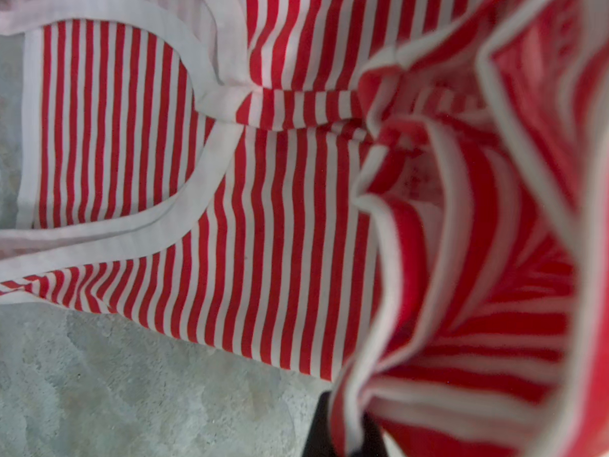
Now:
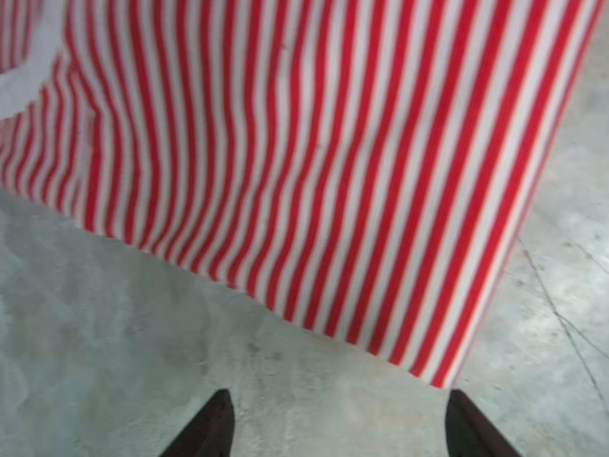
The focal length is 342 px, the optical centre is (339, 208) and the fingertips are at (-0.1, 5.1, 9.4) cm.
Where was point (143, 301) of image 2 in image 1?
[219, 410]
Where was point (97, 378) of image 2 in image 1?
out of view
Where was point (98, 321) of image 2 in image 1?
[164, 426]
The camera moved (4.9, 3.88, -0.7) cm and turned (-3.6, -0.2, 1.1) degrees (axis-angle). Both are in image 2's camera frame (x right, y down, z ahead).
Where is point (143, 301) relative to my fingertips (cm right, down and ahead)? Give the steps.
In image 1: (219, 410)
Lens distortion: small
Without the rotation = (219, 410) rotated by (3.6, 0.2, -1.1) degrees = (228, 384)
Disparity in x = 228 - 143 = 85 px
Pixels from centre = 228 - 339 = -111 px
Depth = (focal length * move right - pixels from centre * move ahead) / disparity = (342 * 4.9 - (-111) * (-0.7)) / 85 = (1675.8 - 77.7) / 85 = 1598.1 / 85 = 18.8 cm
Right of the camera: about -10.8 cm
Down from the camera: about 4.8 cm
Offset = (right, down, depth) - fingertips = (-10.8, 4.8, 18.8) - (-0.1, 5.1, 9.4) = (-10.7, -0.3, 9.4) cm
Between the fingers? no
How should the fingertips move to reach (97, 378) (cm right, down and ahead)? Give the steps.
In image 1: out of view, so can't triangulate
Depth by eye: about 20.8 cm
Right of the camera: about -14.8 cm
Down from the camera: about 9.7 cm
Offset = (right, down, depth) - fingertips = (-14.8, 9.7, 20.8) - (-0.1, 5.1, 9.4) = (-14.7, 4.6, 11.4) cm
Between the fingers? no
